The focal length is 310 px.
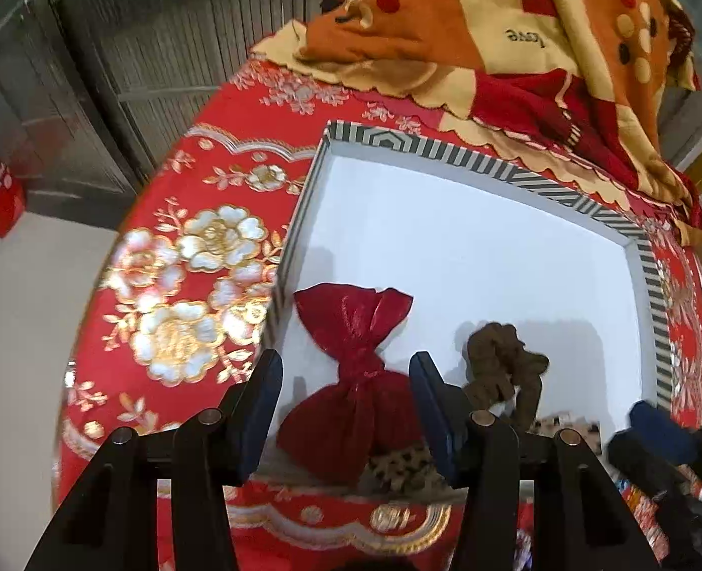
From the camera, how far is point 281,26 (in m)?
0.447

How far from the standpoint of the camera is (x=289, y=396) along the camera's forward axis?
0.165 meters

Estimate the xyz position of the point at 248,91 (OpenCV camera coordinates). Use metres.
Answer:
(-0.105, -0.200, 0.262)

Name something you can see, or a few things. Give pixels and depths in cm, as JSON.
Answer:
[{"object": "red bow", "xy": [356, 385], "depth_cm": 14.8}]

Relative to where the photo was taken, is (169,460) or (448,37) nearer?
(169,460)

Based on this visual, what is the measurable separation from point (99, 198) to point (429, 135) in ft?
5.076

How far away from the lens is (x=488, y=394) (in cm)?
15.1

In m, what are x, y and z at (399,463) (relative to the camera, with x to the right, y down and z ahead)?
(0.023, 0.082, 0.126)

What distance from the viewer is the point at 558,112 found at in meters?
0.269

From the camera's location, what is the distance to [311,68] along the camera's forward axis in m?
0.287

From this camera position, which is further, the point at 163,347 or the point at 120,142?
the point at 120,142

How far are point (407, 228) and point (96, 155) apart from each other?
1202 millimetres

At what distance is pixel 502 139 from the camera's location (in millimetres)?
267

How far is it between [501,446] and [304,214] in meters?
0.160

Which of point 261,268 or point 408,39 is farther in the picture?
point 408,39

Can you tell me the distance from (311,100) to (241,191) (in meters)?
0.131

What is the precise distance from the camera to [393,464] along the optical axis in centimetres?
12.7

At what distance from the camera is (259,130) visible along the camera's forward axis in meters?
0.246
